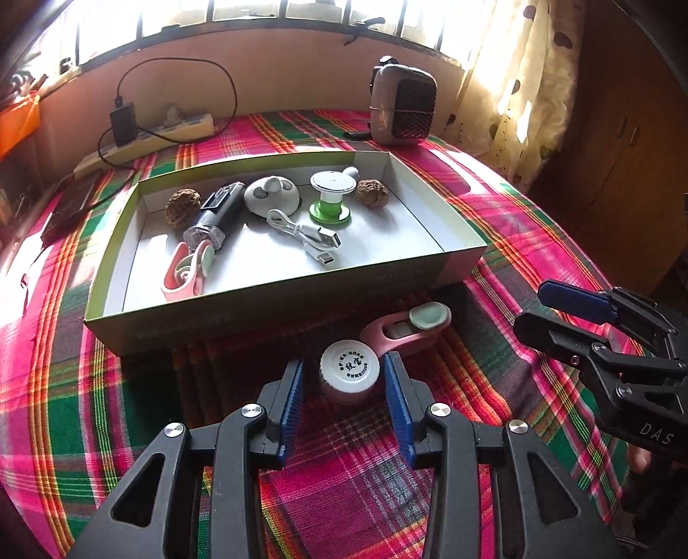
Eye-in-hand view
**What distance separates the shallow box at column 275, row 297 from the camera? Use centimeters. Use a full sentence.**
The shallow box at column 275, row 297 lies at roughly 12.0cm from the camera.

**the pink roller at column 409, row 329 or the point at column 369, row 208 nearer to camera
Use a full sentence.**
Comparing the pink roller at column 409, row 329 with the point at column 369, row 208, the nearer to the camera is the pink roller at column 409, row 329.

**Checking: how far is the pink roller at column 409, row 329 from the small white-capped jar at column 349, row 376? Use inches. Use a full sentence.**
A string stretched from the pink roller at column 409, row 329 to the small white-capped jar at column 349, row 376 would measure 1.6in.

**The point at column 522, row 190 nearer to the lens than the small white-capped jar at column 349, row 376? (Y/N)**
N

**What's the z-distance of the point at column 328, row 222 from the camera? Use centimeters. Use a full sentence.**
The z-distance from the camera to the point at column 328, row 222 is 19.9cm.

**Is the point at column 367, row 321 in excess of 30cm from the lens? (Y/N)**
N

